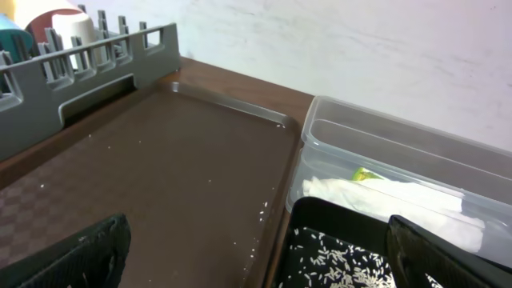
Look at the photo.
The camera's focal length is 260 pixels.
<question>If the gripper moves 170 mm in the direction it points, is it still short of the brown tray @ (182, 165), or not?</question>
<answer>Yes.</answer>
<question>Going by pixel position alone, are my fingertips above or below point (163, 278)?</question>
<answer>Above.</answer>
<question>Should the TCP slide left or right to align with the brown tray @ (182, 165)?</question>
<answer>Left.</answer>
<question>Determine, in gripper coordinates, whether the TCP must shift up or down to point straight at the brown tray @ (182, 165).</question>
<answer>Down.</answer>
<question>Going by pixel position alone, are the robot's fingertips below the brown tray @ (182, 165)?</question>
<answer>Yes.</answer>
